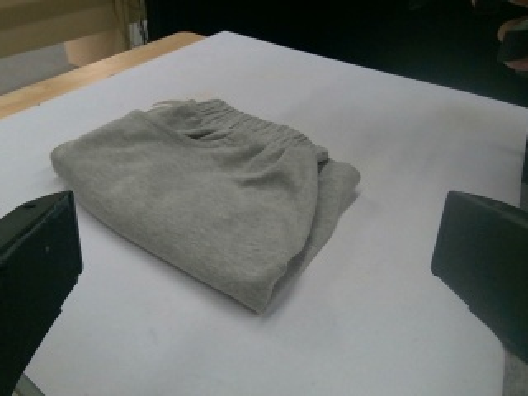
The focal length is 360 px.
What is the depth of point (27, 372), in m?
0.20
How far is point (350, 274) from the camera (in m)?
0.26
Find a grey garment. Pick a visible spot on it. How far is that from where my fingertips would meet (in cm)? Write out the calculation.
Where the fingertips would meet: pixel (249, 204), depth ≈ 11.2 cm
Grey garment: pixel (207, 180), depth ≈ 30.6 cm
Ahead = object depth - fingertip depth = 30.6 - 11.2 = 19.4 cm
Right of the fingertips ≈ -1.9 cm
Down from the fingertips ≈ -1.7 cm
Straight-line distance = √(ahead² + right² + down²) = √(19.4² + (-1.9)² + (-1.7)²) = 19.6 cm
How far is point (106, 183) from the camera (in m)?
0.29
